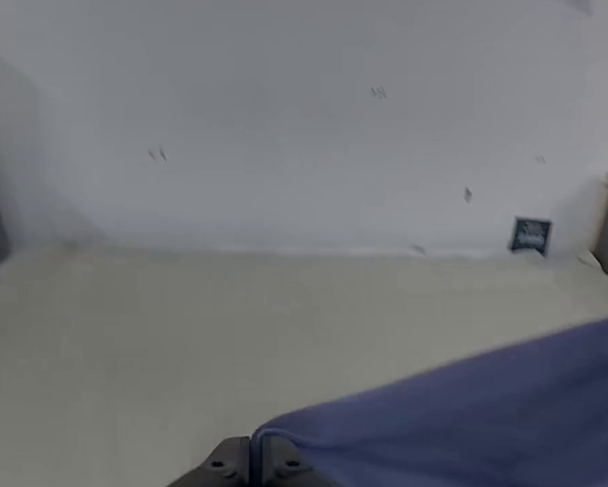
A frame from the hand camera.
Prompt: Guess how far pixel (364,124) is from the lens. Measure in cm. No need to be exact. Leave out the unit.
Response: 109

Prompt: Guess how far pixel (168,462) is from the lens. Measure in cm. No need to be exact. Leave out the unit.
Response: 48

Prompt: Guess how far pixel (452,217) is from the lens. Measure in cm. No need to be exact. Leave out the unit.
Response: 120

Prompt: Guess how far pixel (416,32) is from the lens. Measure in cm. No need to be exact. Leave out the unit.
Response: 98

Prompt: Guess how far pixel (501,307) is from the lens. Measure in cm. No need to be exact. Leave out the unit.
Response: 93

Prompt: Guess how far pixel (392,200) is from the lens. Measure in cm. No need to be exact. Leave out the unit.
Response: 118

